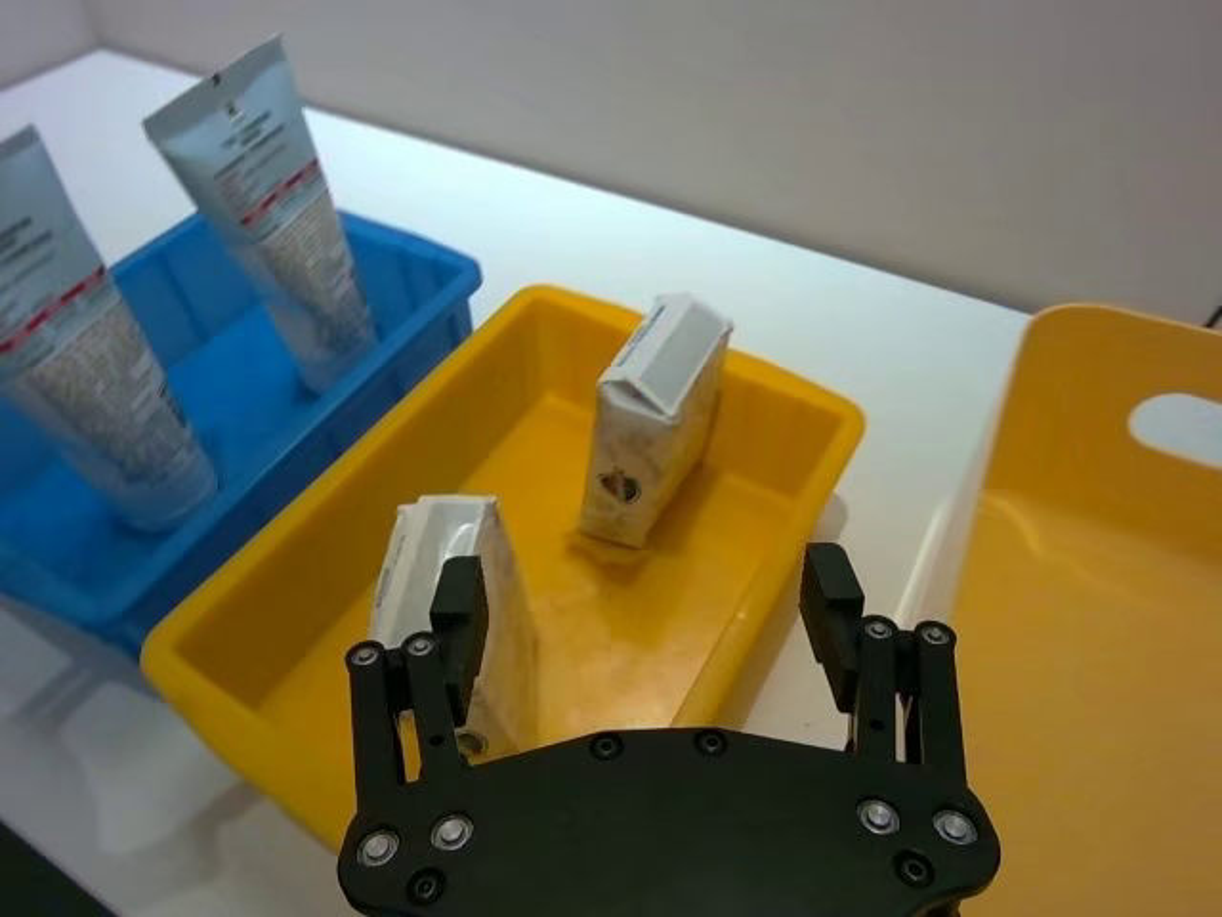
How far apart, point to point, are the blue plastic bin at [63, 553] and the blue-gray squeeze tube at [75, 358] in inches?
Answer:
4.8 inches
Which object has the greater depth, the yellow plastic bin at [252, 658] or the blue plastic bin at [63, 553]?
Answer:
The blue plastic bin
